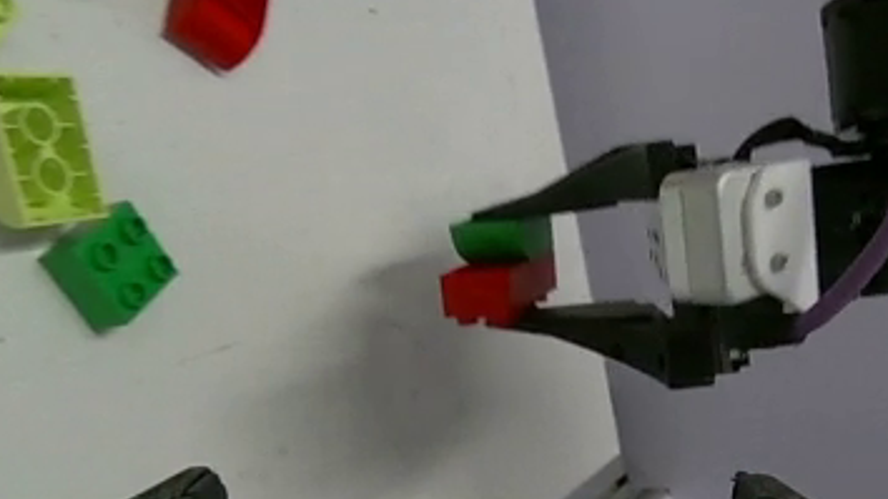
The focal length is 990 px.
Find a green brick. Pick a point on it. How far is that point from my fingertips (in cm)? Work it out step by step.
Where the fingertips would meet: at (474, 494), depth ≈ 14.9 cm
Green brick: at (109, 267), depth ≈ 32.7 cm
Forward = object depth − fingertip depth = 32.7 − 14.9 = 17.8 cm
Right of the fingertips ≈ -12.9 cm
Down from the fingertips ≈ -5.5 cm
Straight-line distance = √(forward² + right² + down²) = √(17.8² + (-12.9)² + (-5.5)²) = 22.7 cm
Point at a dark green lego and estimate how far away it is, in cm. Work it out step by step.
Location: (487, 241)
Edge pixels: (452, 240), (550, 240)
Span in the image = 550 − 452 = 98 px
True span ≈ 4.6 cm
Distance from the camera = focal length × true span / span in the image = 990 × 4.6 / 98 = 46.5 cm
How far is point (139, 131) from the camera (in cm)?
37.0
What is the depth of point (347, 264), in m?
0.470
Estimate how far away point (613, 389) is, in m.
0.774
